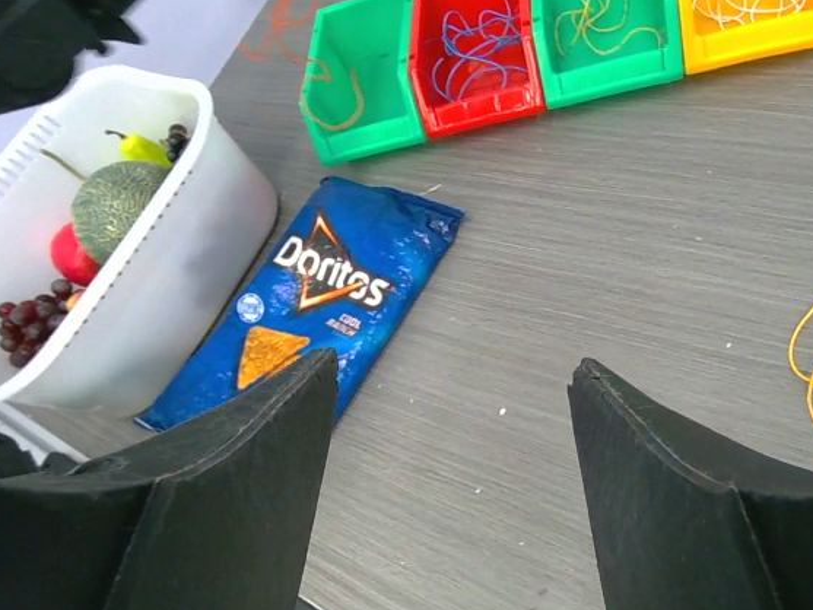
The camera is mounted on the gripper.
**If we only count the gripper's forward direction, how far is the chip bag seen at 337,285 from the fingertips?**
0.263 m

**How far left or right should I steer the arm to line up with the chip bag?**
Left by 0.112 m

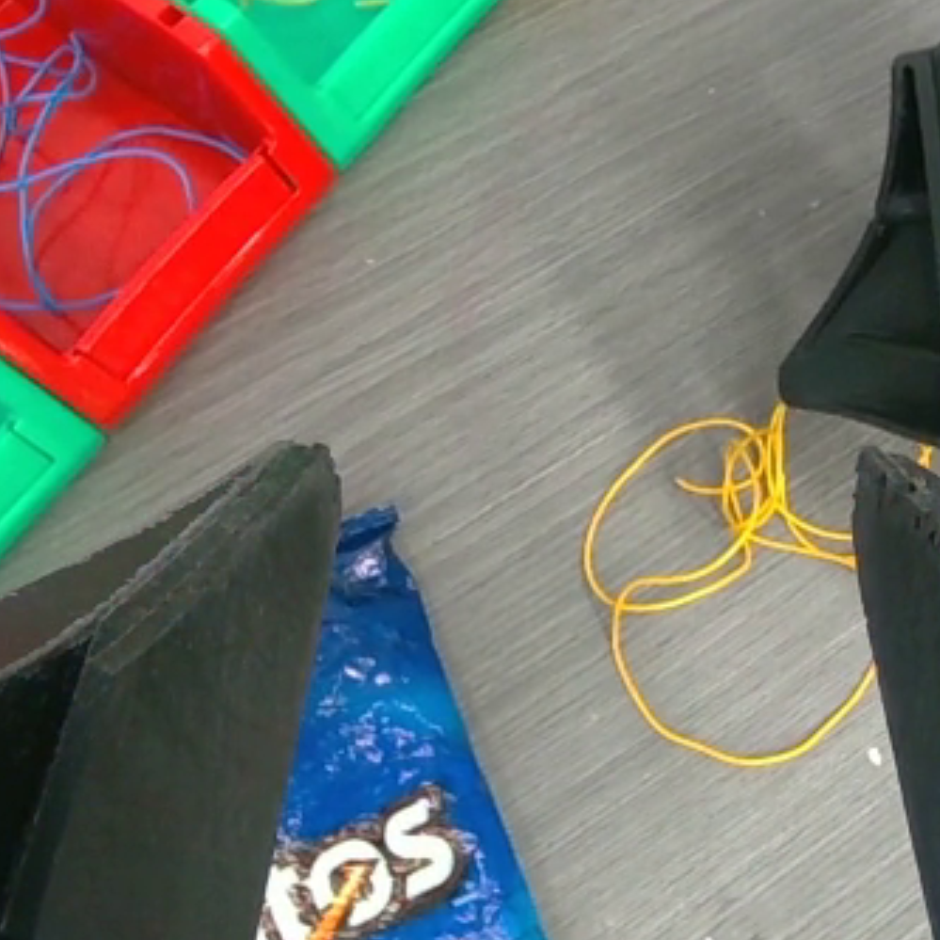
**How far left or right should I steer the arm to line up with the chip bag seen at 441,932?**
Left by 0.049 m

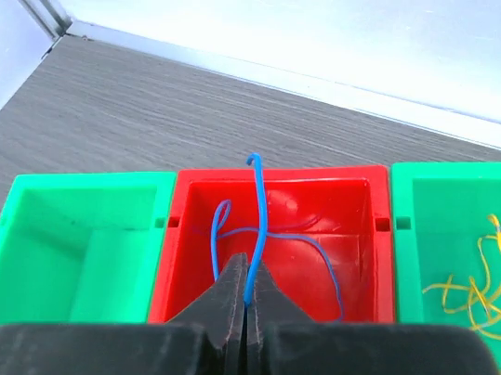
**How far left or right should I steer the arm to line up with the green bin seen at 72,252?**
Left by 0.139 m

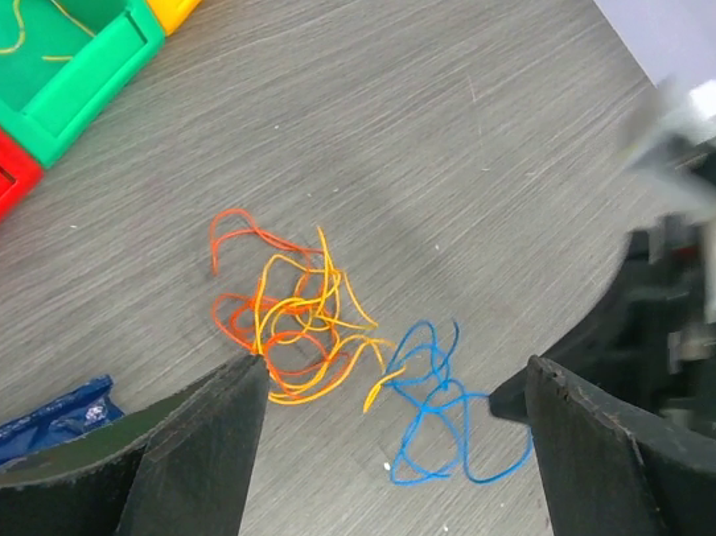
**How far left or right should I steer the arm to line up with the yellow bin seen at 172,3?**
Left by 0.147 m

